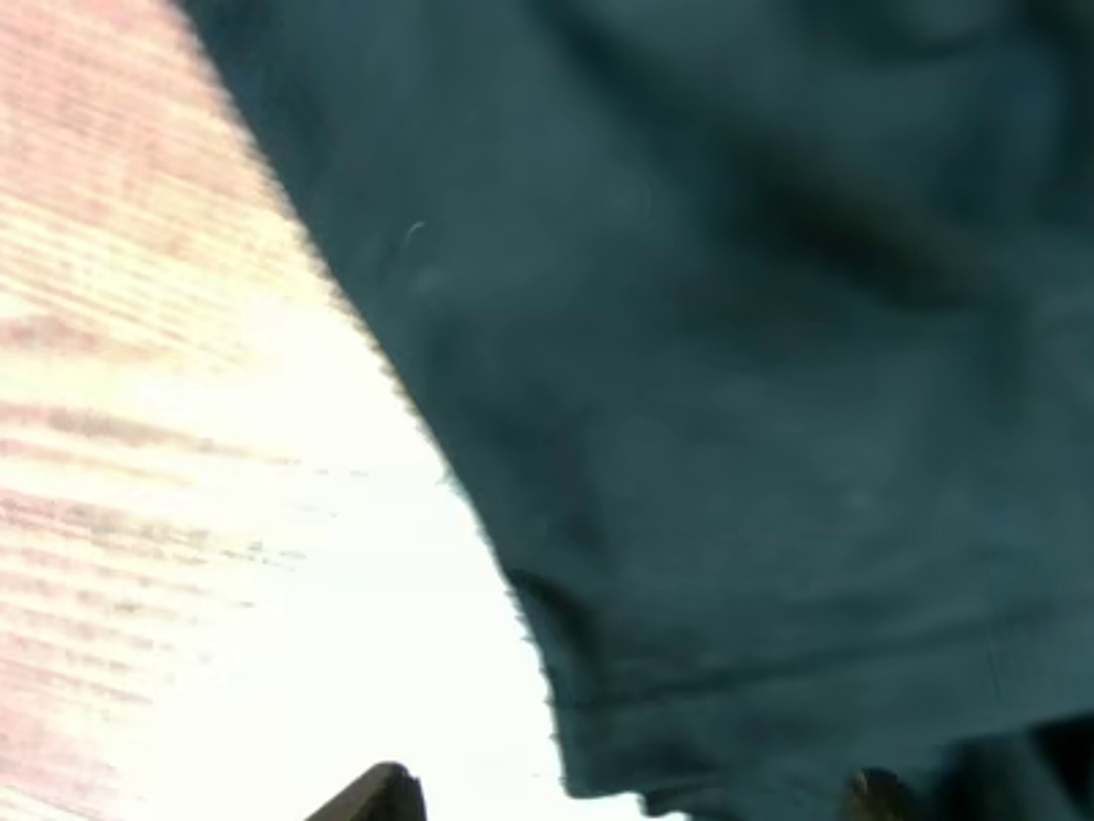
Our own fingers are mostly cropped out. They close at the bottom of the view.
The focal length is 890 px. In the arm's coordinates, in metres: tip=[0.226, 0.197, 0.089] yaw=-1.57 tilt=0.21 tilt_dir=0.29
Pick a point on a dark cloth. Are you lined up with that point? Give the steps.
Dark cloth: pixel (917, 313)
Going straight down, the gripper lands at: (656, 548)
Offset right in the image: about 0.051 m
Offset up in the image: about 0.050 m
Image right, in the arm's axes = (cos(yaw), sin(yaw)) = (cos(-1.57), sin(-1.57)) = (0.001, -1.000)
Image up, in the arm's axes = (-sin(yaw), cos(yaw)) = (1.000, 0.001)
Move = offset right * image right + offset up * image up = 0.051 * (0.001, -1.000) + 0.050 * (1.000, 0.001) = (0.050, -0.051) m
New position = tip + move = (0.226, 0.197) + (0.050, -0.051) = (0.276, 0.146) m
Length of the move = sqrt(0.050^2 + (-0.051)^2) = 0.071 m
Lined up (within 0.02 m)? 0.071 >= 0.02, so no
